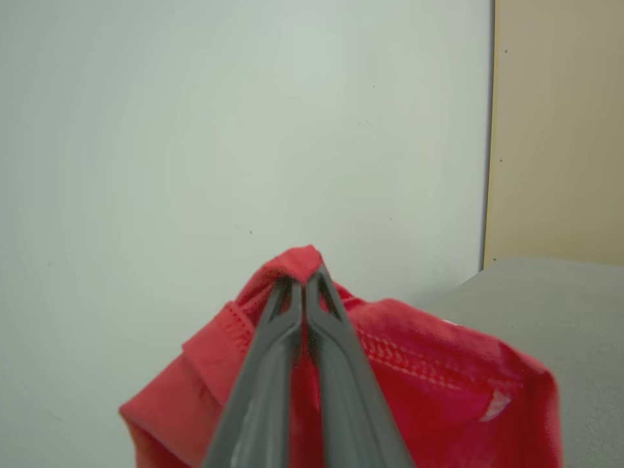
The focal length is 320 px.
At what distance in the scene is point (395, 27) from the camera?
3.098 ft

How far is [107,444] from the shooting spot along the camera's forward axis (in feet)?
1.638

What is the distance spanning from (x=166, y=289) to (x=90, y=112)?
31.3 centimetres

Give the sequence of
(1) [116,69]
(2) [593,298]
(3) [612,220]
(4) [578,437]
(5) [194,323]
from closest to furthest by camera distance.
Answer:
(4) [578,437] → (1) [116,69] → (5) [194,323] → (2) [593,298] → (3) [612,220]

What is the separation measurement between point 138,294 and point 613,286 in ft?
3.652

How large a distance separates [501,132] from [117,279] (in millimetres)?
1467

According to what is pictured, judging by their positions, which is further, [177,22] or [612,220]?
[612,220]

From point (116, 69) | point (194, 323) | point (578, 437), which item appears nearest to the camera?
point (578, 437)

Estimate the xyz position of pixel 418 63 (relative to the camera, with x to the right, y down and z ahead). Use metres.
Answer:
(0.339, -0.542, 1.034)

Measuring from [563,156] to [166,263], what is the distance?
132.7 cm

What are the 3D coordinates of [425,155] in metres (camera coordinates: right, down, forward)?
(0.383, -0.264, 1.098)

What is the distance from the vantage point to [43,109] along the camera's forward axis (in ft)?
1.395

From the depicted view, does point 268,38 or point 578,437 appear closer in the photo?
point 578,437

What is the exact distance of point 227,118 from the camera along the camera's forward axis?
2.030 ft

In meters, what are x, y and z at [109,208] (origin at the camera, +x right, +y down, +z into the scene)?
(-0.327, -0.041, 0.491)

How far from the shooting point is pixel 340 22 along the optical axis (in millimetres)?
798

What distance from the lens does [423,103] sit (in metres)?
1.067

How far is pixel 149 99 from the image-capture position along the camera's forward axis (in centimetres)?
52.1

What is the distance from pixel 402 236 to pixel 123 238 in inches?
31.87

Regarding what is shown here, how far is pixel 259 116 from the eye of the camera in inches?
26.15

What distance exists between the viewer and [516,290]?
856 mm

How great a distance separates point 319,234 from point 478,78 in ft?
3.471

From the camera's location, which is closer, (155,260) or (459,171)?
(155,260)
